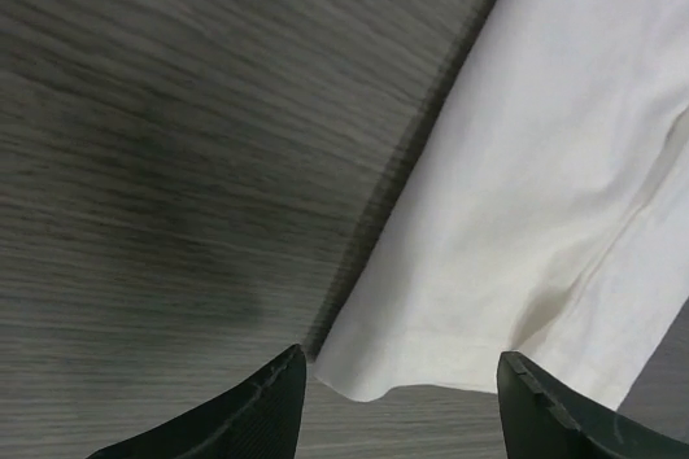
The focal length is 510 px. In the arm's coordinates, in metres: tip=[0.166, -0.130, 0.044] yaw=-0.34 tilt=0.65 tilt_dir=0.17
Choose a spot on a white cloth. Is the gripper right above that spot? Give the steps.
White cloth: pixel (618, 121)
Where the gripper would land: (348, 303)
Offset right in the image ~ 0.124 m
Offset up in the image ~ 0.044 m
Image right, in the arm's axes = (cos(yaw), sin(yaw)) = (cos(-0.34), sin(-0.34)) = (0.943, -0.333)
Image up, in the arm's axes = (-sin(yaw), cos(yaw)) = (0.333, 0.943)
Move = offset right * image right + offset up * image up = 0.124 * (0.943, -0.333) + 0.044 * (0.333, 0.943) = (0.132, 0.000) m
New position = tip + move = (0.166, -0.130) + (0.132, 0.000) = (0.298, -0.130) m
Length of the move = sqrt(0.132**2 + 0.000**2) = 0.132 m
Lined up (within 0.02 m)? 0.132 >= 0.02, so no
